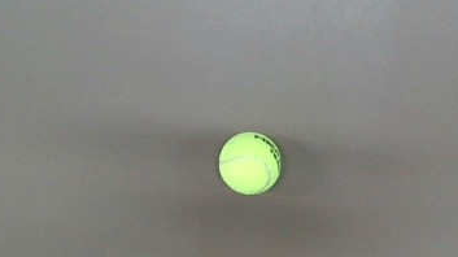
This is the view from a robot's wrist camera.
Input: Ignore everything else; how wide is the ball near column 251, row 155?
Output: 6.2 cm
